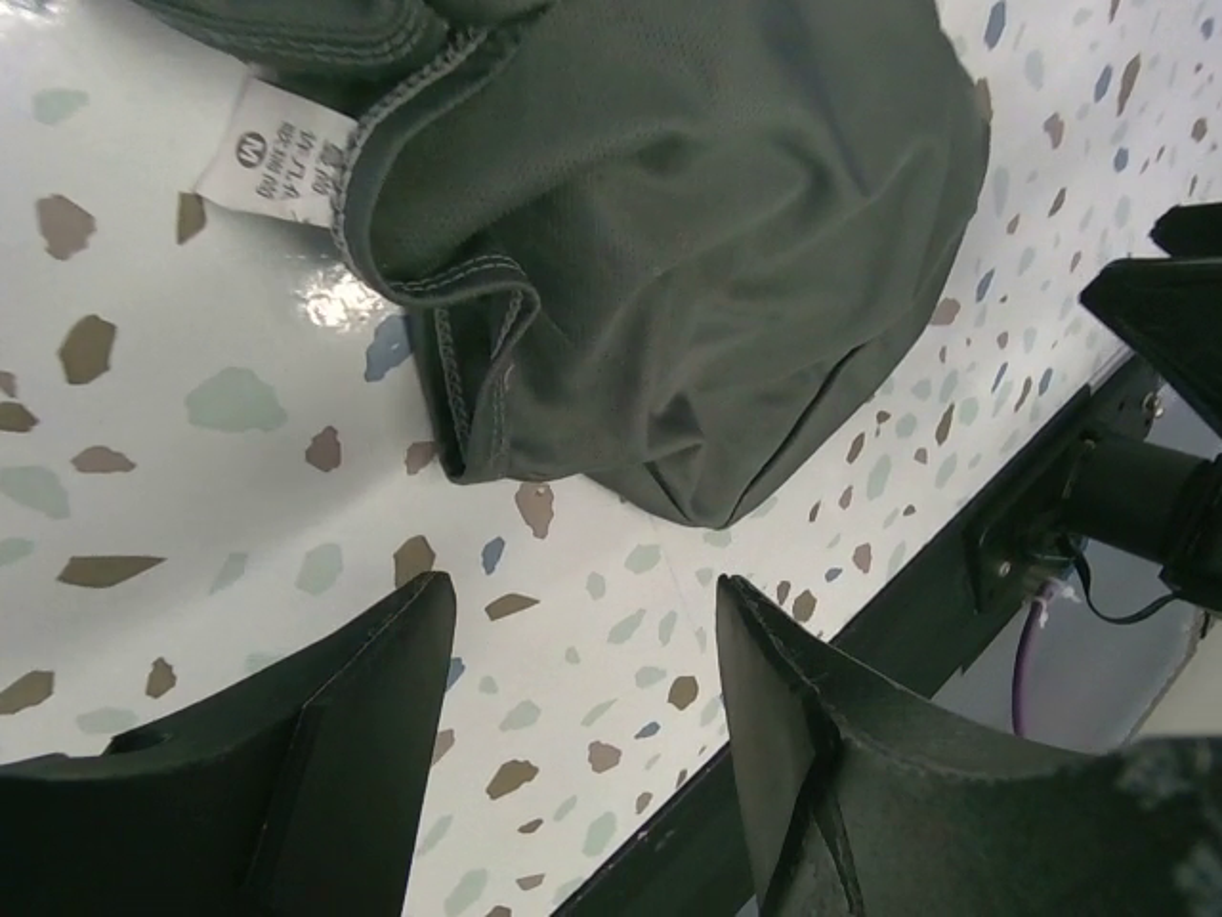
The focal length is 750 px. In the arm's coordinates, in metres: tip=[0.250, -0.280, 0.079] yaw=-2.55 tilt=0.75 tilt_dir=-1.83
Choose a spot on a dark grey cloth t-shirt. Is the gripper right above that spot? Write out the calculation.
Dark grey cloth t-shirt: at (659, 228)
Going straight down, the gripper lands at: (451, 484)
Offset right in the picture: about 0.042 m
Offset up in the picture: about 0.064 m
Picture right, in the arm's axes = (cos(yaw), sin(yaw)) = (cos(-2.55), sin(-2.55)) = (-0.830, -0.558)
Picture up, in the arm's axes = (-sin(yaw), cos(yaw)) = (0.558, -0.830)
Move = offset right * picture right + offset up * picture up = 0.042 * (-0.830, -0.558) + 0.064 * (0.558, -0.830) = (0.001, -0.077) m
Target = tip + move = (0.250, -0.280) + (0.001, -0.077) = (0.251, -0.357) m
Distance to move = sqrt(0.001^2 + (-0.077)^2) = 0.077 m
Lined up (within 0.02 m)? 0.077 >= 0.02, so no
